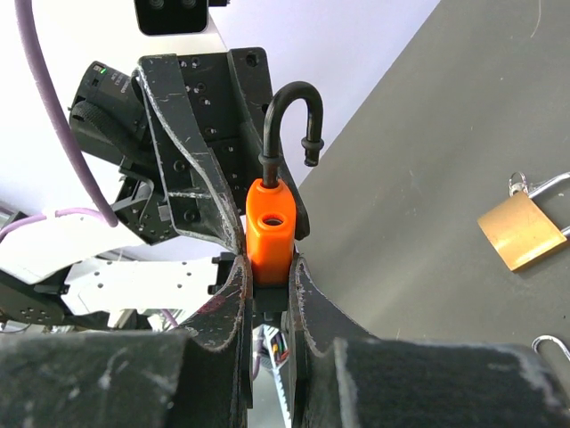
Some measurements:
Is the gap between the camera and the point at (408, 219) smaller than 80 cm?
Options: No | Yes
Yes
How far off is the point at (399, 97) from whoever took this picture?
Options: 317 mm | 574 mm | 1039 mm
574 mm
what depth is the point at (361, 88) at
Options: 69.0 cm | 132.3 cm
69.0 cm
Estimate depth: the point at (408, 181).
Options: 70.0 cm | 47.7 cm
47.7 cm
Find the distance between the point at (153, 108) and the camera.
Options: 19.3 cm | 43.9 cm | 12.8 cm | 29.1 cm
19.3 cm
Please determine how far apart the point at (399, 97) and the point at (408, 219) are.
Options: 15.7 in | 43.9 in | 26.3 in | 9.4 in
9.4 in
